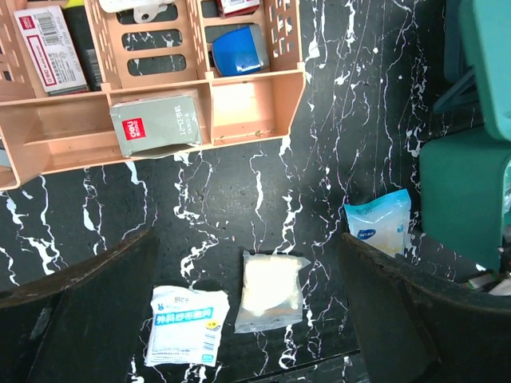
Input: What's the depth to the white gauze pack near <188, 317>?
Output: 0.388m
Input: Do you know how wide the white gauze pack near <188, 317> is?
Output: 0.085m
